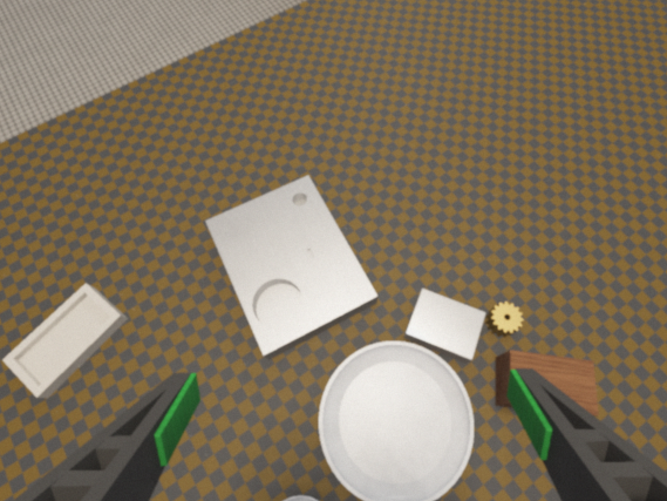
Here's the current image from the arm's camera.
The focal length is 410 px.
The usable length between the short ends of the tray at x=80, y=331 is 9 centimeters.
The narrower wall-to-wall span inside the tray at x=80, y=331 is 4 centimeters.
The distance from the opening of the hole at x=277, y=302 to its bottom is 2 centimeters.
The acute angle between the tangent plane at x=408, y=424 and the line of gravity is 90 degrees.
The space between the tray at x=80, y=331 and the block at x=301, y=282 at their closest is 12 centimeters.
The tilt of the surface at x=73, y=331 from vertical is 90 degrees.
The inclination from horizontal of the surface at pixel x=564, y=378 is 0 degrees.
